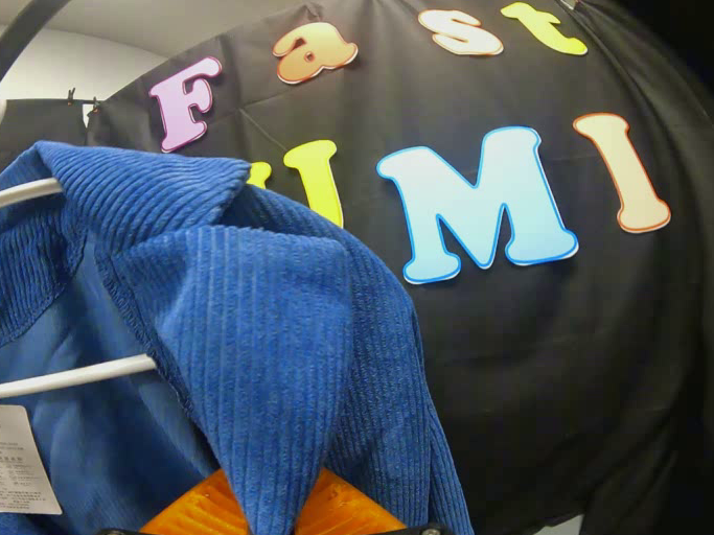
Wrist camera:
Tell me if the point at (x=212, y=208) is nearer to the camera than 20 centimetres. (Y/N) Y
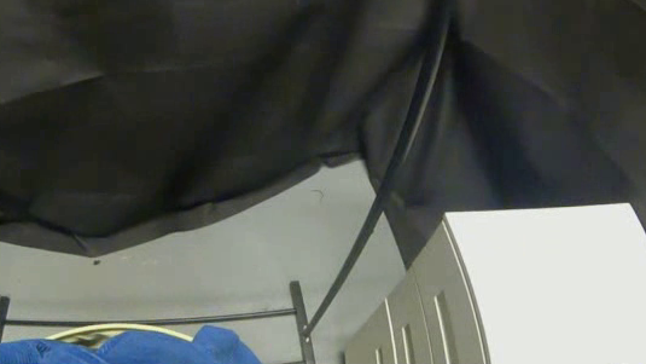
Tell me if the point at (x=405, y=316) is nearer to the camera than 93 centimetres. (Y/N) Y
